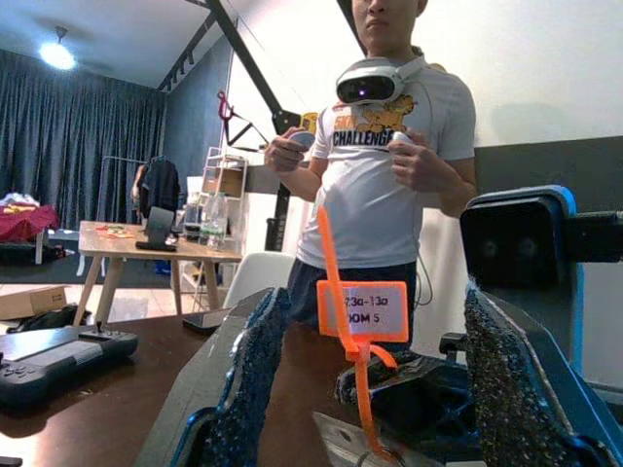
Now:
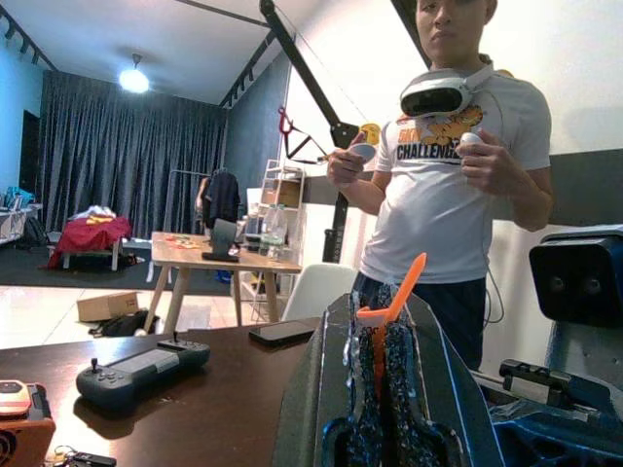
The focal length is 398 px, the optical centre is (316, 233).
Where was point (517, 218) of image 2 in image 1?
[444, 207]
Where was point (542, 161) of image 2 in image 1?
[467, 151]
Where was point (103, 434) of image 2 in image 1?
[9, 433]
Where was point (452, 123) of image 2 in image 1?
[385, 111]
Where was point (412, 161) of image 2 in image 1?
[347, 148]
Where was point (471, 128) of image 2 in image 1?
[402, 119]
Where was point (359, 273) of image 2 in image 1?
[296, 260]
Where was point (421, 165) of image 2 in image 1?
[355, 152]
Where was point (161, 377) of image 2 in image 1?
[80, 368]
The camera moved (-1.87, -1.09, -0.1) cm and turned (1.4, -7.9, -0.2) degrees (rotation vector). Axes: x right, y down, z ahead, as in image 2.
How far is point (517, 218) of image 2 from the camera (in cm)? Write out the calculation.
Match in image 1: (444, 207)
Lens distortion: small
Without the rotation = (444, 207) rotated by (-1.4, 7.9, 0.2) degrees = (508, 216)
Parallax in x = 508 - 517 = -9 px, too small to triangulate
Depth ≈ 87.4 cm
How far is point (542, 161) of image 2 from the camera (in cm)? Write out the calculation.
Match in image 1: (467, 151)
Lens distortion: small
Without the rotation = (467, 151) rotated by (-1.4, 7.9, 0.2) degrees = (533, 157)
Parallax in x = 533 - 542 = -9 px, too small to triangulate
Depth ≈ 93.0 cm
